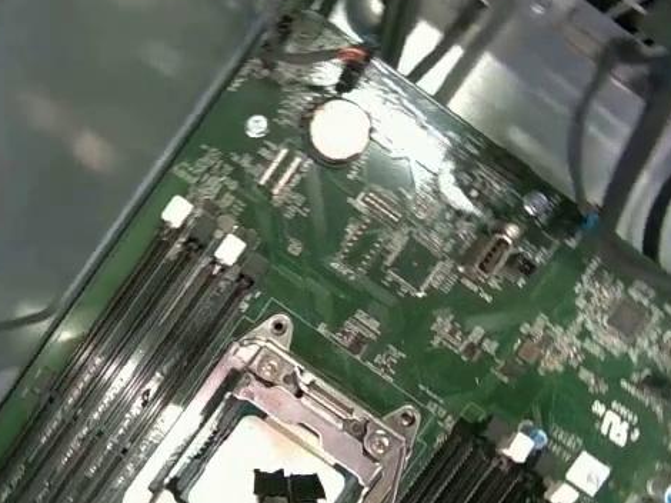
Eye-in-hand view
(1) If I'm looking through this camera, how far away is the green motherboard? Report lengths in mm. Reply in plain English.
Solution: The camera is 202 mm from the green motherboard.
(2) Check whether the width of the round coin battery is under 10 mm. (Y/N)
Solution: N.
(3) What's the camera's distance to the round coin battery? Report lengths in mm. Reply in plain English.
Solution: About 192 mm from the camera.
